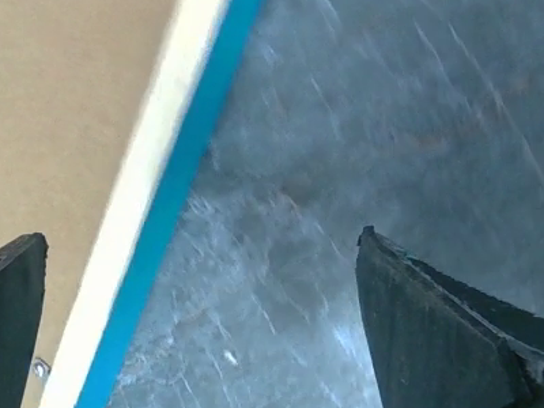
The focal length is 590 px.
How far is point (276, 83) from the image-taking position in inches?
6.96

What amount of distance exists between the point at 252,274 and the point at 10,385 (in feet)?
0.278

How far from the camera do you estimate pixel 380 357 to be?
134 mm

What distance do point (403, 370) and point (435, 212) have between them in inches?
2.15

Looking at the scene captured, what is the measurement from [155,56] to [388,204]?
88 millimetres

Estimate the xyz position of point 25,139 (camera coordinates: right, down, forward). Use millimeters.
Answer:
(-95, -25, 216)

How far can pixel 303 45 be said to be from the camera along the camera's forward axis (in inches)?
6.78

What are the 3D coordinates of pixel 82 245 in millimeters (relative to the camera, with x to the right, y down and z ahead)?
(-69, 15, 209)

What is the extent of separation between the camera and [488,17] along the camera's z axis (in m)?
0.151

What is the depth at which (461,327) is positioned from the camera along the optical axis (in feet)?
0.303

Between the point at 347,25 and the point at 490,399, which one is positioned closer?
the point at 490,399

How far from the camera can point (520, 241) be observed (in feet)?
0.504

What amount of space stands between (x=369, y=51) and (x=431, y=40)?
16 millimetres

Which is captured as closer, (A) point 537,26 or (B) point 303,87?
(A) point 537,26

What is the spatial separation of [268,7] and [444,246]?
0.085 m

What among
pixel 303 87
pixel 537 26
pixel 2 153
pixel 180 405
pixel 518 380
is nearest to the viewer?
pixel 518 380

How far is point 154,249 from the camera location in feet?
0.638

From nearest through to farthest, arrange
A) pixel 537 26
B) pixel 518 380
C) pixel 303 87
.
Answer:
pixel 518 380 < pixel 537 26 < pixel 303 87

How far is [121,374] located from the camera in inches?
8.35

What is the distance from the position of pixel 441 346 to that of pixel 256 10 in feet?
0.384

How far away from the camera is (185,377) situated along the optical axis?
19.9cm

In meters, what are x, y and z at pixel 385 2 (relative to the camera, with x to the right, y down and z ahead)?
(0.030, -0.055, 0.161)

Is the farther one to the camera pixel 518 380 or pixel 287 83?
pixel 287 83
